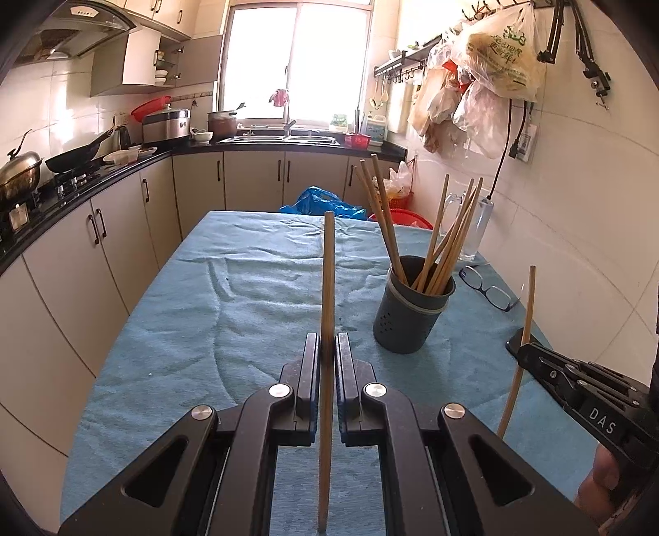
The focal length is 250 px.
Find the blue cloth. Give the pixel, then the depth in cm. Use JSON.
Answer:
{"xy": [231, 297], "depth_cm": 34.7}

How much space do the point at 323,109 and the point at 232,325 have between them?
192.5 centimetres

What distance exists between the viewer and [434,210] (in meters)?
1.05

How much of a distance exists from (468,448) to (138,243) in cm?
140.7

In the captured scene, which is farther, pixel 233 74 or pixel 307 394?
pixel 233 74

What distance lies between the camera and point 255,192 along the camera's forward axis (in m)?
1.42

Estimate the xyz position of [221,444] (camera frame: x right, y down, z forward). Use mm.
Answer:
(-33, 52, 60)

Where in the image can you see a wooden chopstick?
(328, 289)

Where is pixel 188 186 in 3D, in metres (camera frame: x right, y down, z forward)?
(-0.870, -0.550, 1.346)

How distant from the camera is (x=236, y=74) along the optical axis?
142.4 cm

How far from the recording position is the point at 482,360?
0.980ft

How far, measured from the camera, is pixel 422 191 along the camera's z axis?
1.16 meters

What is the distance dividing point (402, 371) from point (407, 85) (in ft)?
5.20

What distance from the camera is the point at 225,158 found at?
1282mm

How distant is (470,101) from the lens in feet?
1.75

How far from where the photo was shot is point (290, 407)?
0.248 ft

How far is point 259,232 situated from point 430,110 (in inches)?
33.58

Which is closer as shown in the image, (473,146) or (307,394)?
(307,394)
